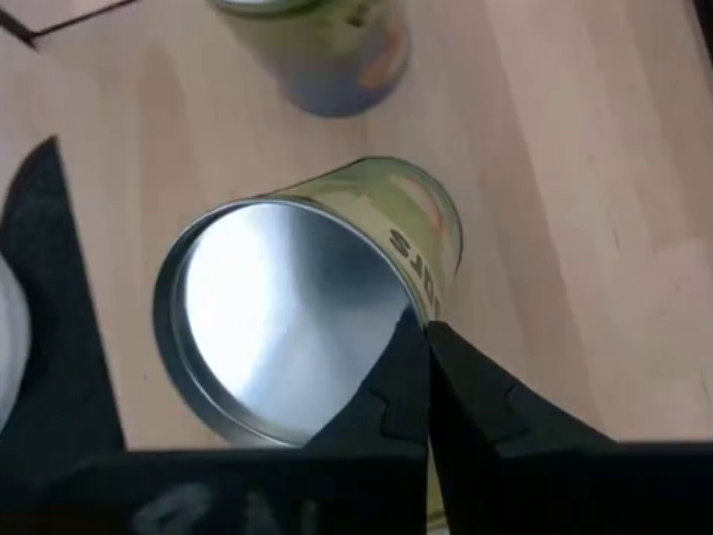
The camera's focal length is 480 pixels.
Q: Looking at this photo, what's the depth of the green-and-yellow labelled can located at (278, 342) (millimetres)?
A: The camera is 127 millimetres from the green-and-yellow labelled can located at (278, 342).
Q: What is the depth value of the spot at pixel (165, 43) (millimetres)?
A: It's roughly 244 millimetres from the lens.
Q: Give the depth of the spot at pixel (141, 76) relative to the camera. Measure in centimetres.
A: It's about 24.6 centimetres away.
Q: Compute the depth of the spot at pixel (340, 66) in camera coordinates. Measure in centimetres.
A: It's 17.8 centimetres away.
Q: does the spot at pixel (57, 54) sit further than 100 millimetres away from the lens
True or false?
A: True
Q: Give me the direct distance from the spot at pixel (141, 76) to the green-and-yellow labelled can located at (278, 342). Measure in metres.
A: Roughly 0.187 metres in a straight line.
